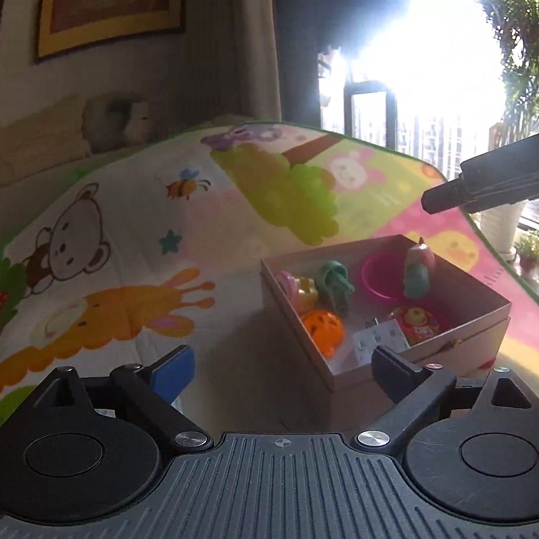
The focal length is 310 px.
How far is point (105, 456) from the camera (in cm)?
4.9
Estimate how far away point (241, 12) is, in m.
0.67
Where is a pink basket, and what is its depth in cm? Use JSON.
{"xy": [378, 281], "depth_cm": 36.6}
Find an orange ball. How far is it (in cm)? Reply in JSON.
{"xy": [322, 328], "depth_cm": 29.8}
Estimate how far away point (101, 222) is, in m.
0.55
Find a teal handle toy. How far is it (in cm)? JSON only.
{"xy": [333, 285], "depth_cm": 34.5}
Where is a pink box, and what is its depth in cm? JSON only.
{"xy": [452, 351], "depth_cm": 22.0}
